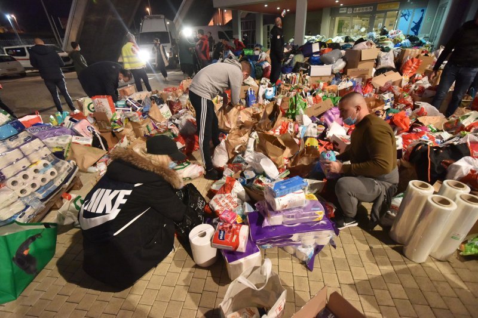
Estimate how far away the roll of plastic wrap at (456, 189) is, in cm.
208.6
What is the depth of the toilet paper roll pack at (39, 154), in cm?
303.1
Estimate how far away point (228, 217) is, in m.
2.361
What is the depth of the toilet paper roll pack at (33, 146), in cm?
296.2
